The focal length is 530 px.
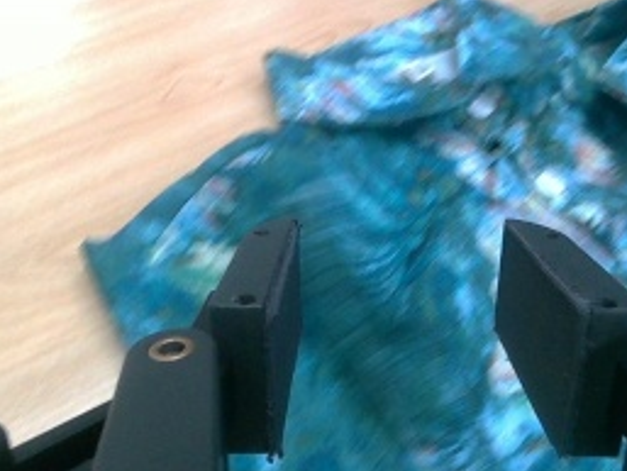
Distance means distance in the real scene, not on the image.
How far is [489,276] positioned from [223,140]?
127 millimetres

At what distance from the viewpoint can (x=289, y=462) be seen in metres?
0.153

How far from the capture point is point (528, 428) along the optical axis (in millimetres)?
165

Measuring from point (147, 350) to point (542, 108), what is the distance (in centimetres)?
23.1

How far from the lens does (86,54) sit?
261 millimetres

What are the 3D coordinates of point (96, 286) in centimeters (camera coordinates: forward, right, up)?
(18.9, -7.5, -1.8)

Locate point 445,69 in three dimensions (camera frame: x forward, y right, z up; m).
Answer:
(0.244, 0.062, 0.078)

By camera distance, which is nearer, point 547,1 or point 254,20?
point 254,20

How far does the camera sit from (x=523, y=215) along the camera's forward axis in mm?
204

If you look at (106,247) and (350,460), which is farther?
(106,247)

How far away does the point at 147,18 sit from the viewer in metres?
0.282

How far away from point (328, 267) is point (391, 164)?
58 mm

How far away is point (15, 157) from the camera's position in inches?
8.66

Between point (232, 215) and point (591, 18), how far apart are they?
22.9 centimetres

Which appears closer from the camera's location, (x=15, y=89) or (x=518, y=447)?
(x=518, y=447)

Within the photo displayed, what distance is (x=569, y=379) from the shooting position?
74 millimetres

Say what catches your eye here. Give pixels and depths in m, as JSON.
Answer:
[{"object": "shirt", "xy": [394, 237], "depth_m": 0.192}]

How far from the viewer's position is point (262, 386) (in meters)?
0.077
